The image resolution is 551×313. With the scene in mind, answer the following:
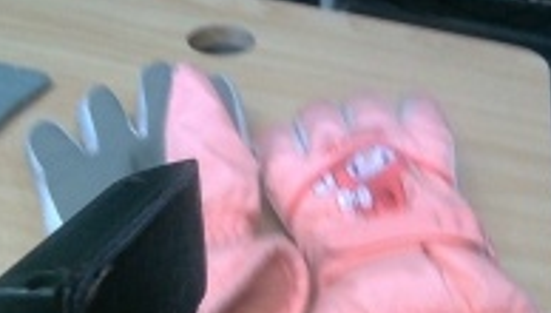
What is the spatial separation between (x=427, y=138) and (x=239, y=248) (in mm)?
117

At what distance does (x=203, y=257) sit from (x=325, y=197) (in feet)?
0.632

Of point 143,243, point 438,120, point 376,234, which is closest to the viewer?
point 143,243

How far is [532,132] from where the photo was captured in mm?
394

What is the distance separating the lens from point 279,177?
311mm

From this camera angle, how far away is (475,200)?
33.9 centimetres

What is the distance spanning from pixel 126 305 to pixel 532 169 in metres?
0.337

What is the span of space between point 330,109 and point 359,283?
141mm

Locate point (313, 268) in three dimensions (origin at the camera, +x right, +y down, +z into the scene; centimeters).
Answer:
(1.6, 4.7, 25.7)

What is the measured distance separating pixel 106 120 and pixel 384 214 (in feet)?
0.542

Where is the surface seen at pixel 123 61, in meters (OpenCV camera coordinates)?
(-0.102, -0.065, 0.452)

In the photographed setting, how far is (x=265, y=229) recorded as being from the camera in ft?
1.052

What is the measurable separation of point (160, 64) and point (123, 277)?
32.4 centimetres

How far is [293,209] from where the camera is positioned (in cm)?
29.5

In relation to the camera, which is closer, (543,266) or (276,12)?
(543,266)

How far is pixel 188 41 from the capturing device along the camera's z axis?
0.479 m

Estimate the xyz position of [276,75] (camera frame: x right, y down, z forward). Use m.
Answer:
(0.002, -0.057, 0.443)

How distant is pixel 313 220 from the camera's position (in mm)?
281

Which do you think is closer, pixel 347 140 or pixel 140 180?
pixel 140 180

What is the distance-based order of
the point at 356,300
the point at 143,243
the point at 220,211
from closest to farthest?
the point at 143,243 < the point at 356,300 < the point at 220,211

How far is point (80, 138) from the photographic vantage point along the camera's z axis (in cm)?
34.6

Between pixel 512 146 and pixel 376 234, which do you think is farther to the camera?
pixel 512 146

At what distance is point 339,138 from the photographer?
310 millimetres
